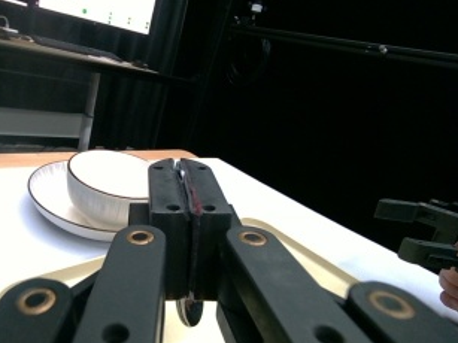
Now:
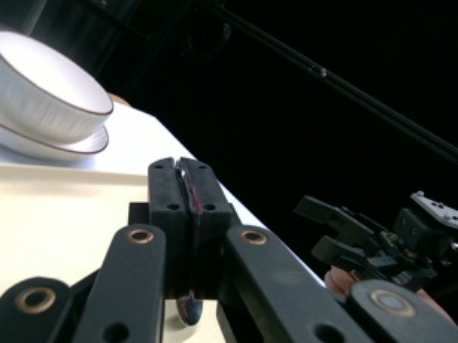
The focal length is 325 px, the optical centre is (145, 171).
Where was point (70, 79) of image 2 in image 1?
[132, 168]
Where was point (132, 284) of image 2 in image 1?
on the gripper
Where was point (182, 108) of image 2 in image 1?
[247, 130]
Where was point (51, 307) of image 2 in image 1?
on the gripper
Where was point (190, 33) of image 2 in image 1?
[231, 60]
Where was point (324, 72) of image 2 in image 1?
[384, 48]
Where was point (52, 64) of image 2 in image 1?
[115, 162]
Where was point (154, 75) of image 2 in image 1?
[210, 109]
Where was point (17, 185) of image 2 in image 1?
hidden
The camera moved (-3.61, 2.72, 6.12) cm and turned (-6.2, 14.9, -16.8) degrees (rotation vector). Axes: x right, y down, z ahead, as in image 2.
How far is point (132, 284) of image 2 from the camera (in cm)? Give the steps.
In image 1: it moves with the camera, so can't triangulate
Depth by eye ≈ 5.6 cm
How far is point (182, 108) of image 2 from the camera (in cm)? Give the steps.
In image 1: (247, 130)
Lens distortion: small
With the camera's turn undone = (247, 130) rotated by (6.2, -14.9, 16.8) degrees = (173, 115)
Shift in x = 173 − 182 = -9 px, too small to triangulate
Depth by eye ≈ 149.5 cm
